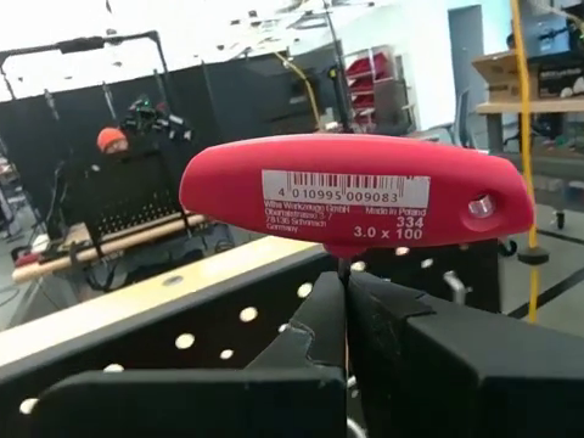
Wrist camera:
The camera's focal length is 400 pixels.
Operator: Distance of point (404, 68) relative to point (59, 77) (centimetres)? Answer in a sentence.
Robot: The Euclidean distance from point (59, 77) to point (404, 68) measures 318.1 centimetres.
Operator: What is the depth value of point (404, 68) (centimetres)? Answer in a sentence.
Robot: The z-distance from the camera to point (404, 68) is 415.4 centimetres.
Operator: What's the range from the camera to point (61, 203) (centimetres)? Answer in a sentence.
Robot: Seen from the camera, point (61, 203) lies at a depth of 238.3 centimetres.
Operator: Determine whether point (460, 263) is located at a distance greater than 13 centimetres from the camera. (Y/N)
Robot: Y
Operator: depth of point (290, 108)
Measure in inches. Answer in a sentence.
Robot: The distance from the camera to point (290, 108) is 102.4 inches.
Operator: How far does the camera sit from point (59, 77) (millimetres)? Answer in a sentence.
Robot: Along the camera's viewing axis, point (59, 77) is 2812 millimetres out.
